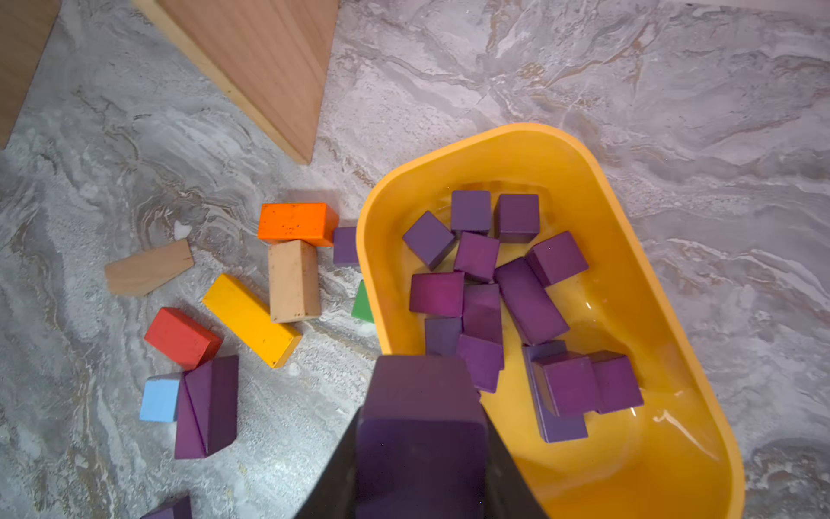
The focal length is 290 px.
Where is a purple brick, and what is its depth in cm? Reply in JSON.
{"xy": [537, 318], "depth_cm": 21.1}
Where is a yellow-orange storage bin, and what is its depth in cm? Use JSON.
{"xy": [655, 462], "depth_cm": 18.9}
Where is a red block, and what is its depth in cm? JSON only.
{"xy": [177, 336], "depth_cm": 25.3}
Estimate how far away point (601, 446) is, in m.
0.206
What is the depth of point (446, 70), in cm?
28.8
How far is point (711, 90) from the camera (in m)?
0.251
